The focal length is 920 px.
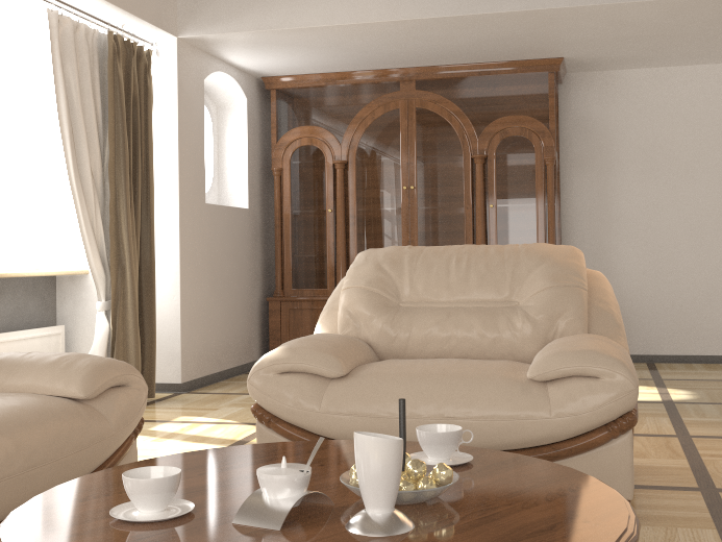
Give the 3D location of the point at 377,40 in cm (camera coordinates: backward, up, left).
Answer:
(-611, 154, -11)

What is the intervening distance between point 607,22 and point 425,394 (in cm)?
359

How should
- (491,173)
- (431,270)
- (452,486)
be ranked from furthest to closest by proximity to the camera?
(491,173) → (431,270) → (452,486)

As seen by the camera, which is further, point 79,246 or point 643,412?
point 79,246

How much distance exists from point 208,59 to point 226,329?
6.32 feet

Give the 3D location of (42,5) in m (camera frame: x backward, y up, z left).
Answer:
(-5.19, 1.50, 1.80)

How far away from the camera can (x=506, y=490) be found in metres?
1.81

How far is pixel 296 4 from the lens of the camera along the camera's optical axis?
5.77 m

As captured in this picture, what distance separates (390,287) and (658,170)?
4.19 meters

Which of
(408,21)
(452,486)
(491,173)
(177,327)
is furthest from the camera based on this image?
(491,173)

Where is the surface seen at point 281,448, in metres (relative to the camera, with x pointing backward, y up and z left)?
(-2.25, -0.43, 0.19)

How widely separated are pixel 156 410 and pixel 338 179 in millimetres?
2585

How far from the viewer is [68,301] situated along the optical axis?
20.3 ft

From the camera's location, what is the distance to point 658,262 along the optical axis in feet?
23.5

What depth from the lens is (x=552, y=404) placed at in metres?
2.91

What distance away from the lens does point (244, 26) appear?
586 centimetres

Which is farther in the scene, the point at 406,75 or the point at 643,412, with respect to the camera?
the point at 406,75

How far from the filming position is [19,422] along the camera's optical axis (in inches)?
94.8

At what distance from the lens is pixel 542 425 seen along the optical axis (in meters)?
2.91

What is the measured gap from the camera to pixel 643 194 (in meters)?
7.17

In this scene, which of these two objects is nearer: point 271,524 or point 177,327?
point 271,524

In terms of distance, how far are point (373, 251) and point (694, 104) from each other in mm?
4242

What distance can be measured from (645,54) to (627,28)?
2.82 ft
